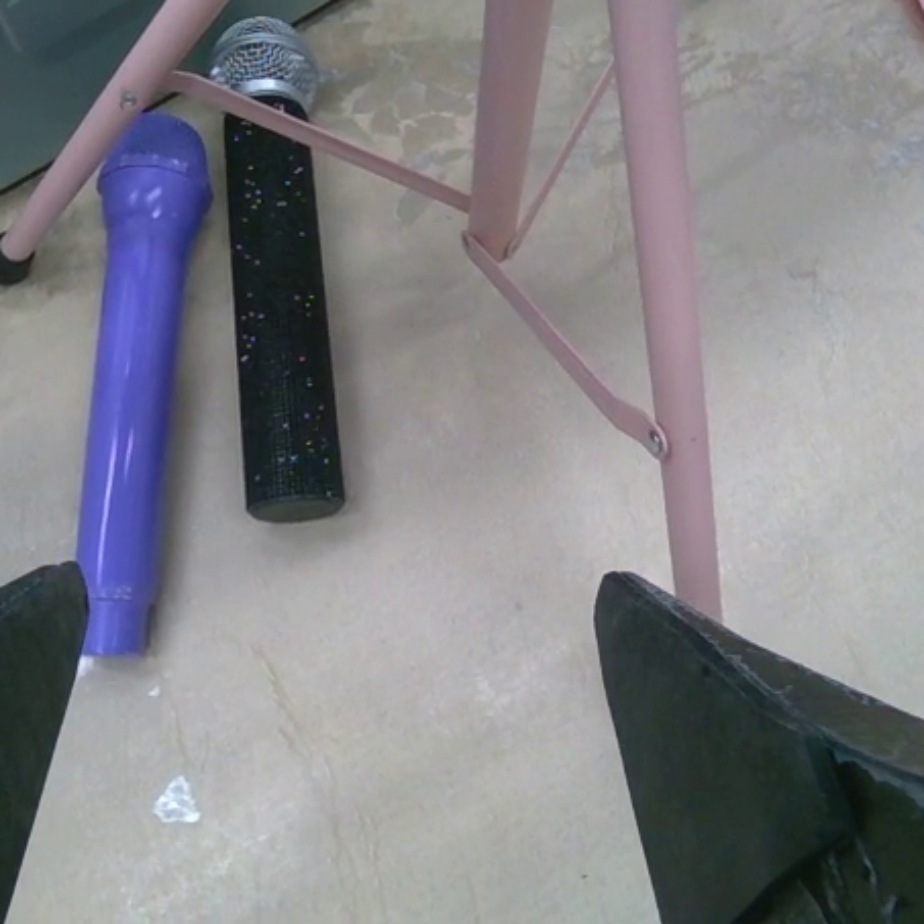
Q1. In a swap of the black silver-headed microphone at [290, 427] and the purple microphone at [151, 182], is the purple microphone at [151, 182]'s trip across the image toward the right or left?
A1. right

Q2. In standard image pixel coordinates, would the check x(the purple microphone at [151, 182]) < x(the black silver-headed microphone at [290, 427]) pass?
A2. yes

